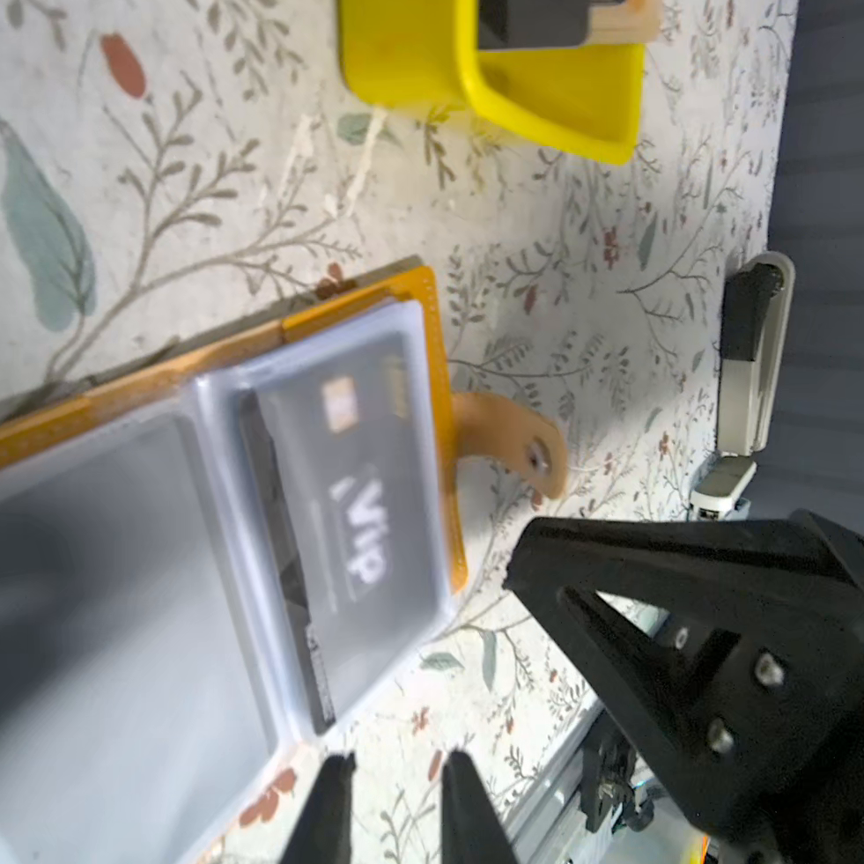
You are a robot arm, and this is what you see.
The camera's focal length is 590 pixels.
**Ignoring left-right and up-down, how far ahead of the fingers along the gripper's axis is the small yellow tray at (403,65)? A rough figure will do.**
~8 cm

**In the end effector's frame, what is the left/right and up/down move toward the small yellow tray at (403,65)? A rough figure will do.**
right by 0 cm, then up by 10 cm

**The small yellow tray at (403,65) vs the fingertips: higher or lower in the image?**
higher

